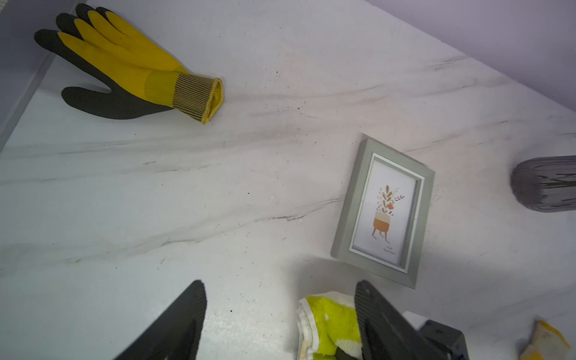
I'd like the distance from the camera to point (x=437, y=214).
367 mm.

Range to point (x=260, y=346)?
276 mm.

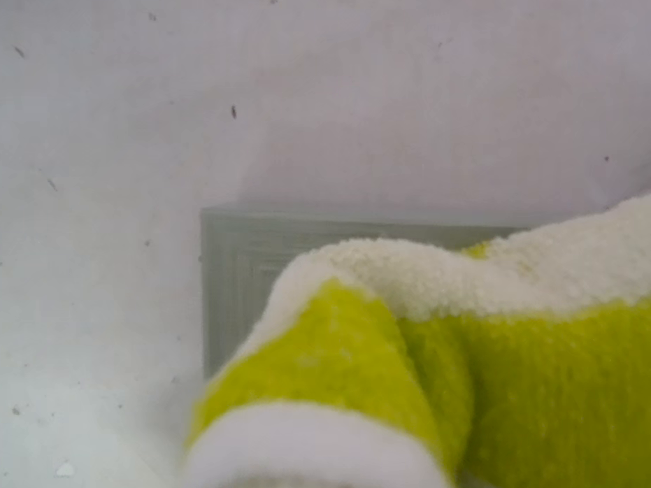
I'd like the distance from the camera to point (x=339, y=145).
112 mm.

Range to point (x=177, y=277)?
121 mm.

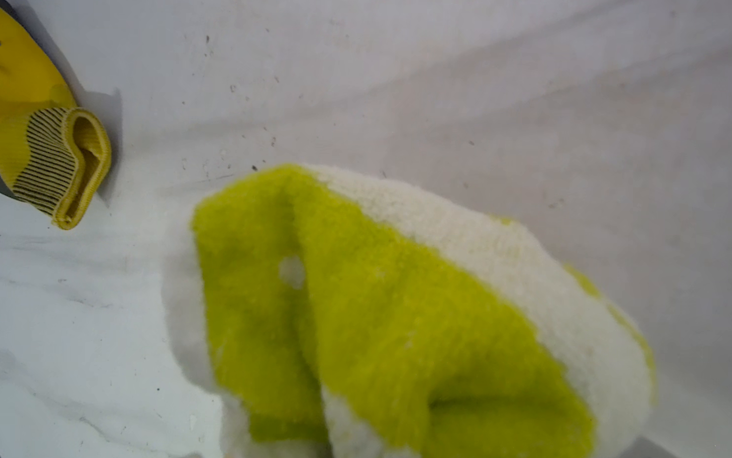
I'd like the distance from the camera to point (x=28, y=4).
275 mm.

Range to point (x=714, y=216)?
78 mm.

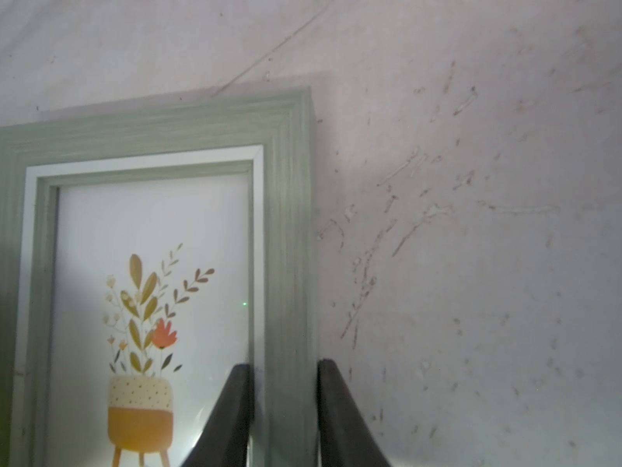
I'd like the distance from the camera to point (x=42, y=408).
100 mm.

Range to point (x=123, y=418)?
101 mm.

